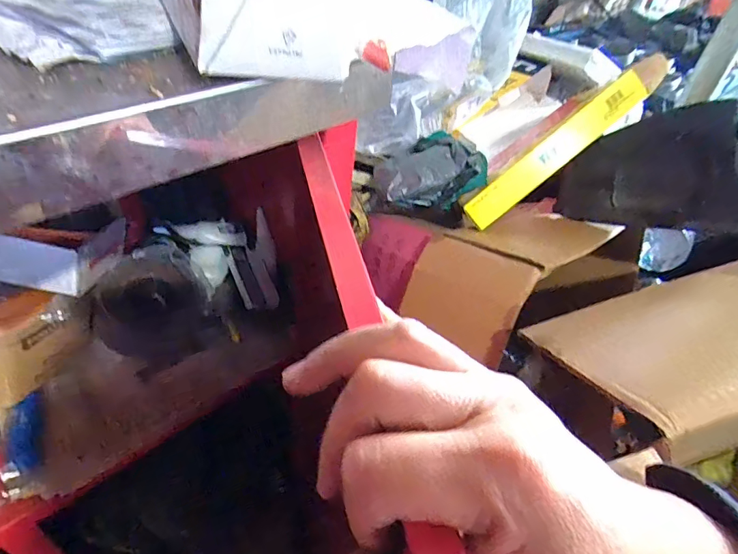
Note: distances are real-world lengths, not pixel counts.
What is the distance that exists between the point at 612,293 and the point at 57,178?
684 millimetres

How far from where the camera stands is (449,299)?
551 millimetres

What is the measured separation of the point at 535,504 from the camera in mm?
145

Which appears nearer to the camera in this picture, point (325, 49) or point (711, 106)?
point (325, 49)

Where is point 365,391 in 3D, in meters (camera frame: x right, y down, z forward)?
(-0.001, 0.041, 0.170)

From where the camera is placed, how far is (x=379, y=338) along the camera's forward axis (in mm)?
187

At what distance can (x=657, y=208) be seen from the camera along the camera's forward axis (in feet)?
1.89

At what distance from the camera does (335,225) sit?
266 millimetres

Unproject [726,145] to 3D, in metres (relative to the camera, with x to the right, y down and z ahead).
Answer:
(0.381, -0.140, 0.504)

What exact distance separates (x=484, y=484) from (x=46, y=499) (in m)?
0.41

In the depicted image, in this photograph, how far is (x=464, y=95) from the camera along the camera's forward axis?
74.3cm

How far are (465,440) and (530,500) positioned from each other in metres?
0.03

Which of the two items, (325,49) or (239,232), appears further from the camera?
(239,232)

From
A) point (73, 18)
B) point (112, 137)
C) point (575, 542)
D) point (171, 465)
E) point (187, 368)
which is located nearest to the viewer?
point (575, 542)

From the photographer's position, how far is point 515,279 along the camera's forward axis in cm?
50.0

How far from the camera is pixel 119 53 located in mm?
246

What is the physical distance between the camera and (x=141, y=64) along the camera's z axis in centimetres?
25.1

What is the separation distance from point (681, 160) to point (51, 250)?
25.36 inches

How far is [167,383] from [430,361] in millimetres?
370

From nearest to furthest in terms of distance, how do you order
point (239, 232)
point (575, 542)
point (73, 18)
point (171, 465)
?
point (575, 542) → point (73, 18) → point (239, 232) → point (171, 465)

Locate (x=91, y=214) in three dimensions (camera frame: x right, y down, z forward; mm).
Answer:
(-291, -65, 495)

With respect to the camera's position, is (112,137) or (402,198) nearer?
(112,137)
